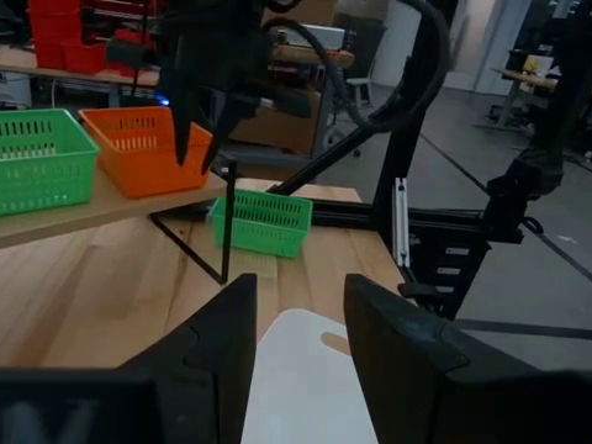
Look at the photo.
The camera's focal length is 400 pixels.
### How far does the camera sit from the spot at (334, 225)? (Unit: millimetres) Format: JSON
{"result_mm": 744}

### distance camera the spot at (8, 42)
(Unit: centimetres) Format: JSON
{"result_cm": 232.7}

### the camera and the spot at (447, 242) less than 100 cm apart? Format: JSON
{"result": true}

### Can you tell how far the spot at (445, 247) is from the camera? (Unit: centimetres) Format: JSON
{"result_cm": 77.5}

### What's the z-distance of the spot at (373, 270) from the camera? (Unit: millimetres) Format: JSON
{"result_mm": 632}

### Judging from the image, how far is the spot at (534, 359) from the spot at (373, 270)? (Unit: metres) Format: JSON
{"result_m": 1.619}

